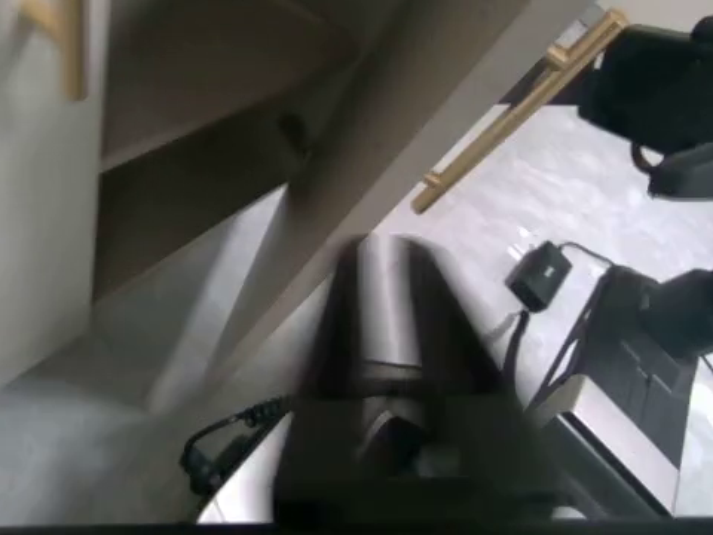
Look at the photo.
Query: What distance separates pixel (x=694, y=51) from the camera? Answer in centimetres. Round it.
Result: From the viewpoint of this photo, pixel (x=694, y=51) is 22 centimetres away.
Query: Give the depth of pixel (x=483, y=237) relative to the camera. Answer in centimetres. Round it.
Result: In this image, the depth of pixel (x=483, y=237) is roughly 124 centimetres.
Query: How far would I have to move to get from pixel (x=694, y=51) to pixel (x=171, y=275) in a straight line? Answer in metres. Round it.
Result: Pixel (x=694, y=51) and pixel (x=171, y=275) are 0.71 metres apart.
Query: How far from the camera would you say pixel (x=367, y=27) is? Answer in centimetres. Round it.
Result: From the lens, pixel (x=367, y=27) is about 59 centimetres away.
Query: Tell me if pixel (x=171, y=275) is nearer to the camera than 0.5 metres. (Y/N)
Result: N
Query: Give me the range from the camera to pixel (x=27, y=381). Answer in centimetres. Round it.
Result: Relative to the camera, pixel (x=27, y=381) sits at a depth of 60 centimetres.
